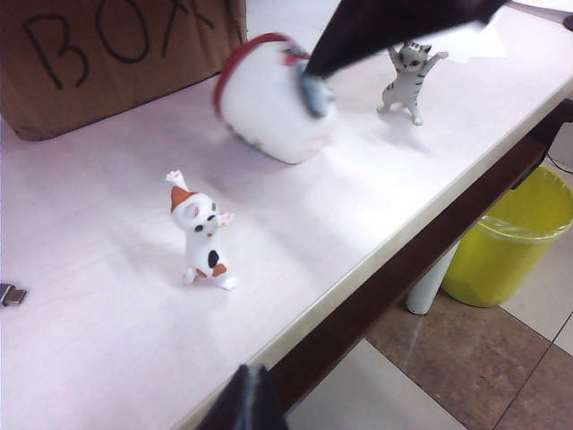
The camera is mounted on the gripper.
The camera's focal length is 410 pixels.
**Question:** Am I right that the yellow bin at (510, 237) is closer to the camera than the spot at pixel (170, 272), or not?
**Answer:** Nope

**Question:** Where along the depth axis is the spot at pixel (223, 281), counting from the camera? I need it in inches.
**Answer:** Roughly 8.0 in

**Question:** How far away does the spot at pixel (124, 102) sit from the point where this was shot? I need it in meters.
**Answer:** Roughly 0.308 m

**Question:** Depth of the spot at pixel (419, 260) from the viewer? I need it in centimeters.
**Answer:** Roughly 24.9 cm

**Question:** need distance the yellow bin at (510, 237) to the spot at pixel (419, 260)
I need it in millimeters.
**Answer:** Roughly 684 mm

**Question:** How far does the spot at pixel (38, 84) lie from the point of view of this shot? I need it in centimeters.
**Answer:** Roughly 26.9 cm

